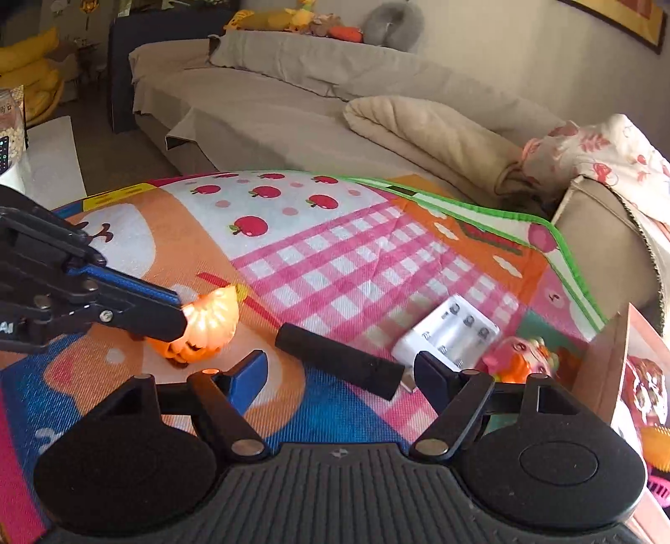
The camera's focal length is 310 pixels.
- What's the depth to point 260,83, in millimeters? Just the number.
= 1144
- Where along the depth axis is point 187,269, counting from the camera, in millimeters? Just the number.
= 205
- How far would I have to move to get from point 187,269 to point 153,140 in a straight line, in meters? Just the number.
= 1.581
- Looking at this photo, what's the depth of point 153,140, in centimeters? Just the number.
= 130.4
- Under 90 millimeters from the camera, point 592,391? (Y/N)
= N
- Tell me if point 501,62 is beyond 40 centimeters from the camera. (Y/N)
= Y
